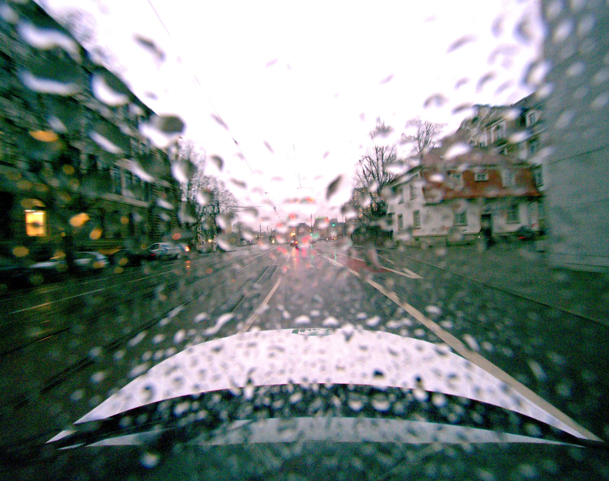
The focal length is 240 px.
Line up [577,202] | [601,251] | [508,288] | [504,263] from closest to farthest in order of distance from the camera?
[508,288]
[601,251]
[577,202]
[504,263]

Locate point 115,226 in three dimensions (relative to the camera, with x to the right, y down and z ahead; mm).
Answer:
(-20427, -1565, 26359)

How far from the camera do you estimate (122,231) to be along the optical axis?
26629mm

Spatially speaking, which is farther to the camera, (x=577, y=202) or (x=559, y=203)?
(x=559, y=203)

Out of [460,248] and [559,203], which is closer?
[559,203]

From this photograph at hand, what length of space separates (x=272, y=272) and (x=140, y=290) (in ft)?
16.7

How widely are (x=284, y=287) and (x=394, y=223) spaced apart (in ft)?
88.6

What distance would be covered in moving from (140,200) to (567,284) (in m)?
36.5

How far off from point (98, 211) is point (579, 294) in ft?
108

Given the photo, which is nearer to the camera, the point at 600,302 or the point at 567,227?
the point at 600,302

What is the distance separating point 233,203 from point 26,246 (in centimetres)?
2649

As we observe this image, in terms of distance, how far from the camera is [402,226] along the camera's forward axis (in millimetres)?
29507

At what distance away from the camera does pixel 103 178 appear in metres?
15.6

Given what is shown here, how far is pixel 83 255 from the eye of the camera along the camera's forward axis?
49.4 ft

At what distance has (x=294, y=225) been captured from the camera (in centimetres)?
5537

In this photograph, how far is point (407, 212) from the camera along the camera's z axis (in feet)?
90.0

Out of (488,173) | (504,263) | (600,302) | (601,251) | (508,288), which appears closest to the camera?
(600,302)

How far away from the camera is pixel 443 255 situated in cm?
1551

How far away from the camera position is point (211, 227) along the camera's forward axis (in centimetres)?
4166

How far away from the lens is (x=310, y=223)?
59545 millimetres

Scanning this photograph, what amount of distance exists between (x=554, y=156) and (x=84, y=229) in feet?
103

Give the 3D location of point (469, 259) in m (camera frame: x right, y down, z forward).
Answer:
(8.95, 1.01, 12.87)

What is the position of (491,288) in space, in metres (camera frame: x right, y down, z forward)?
(5.44, 1.38, 6.92)
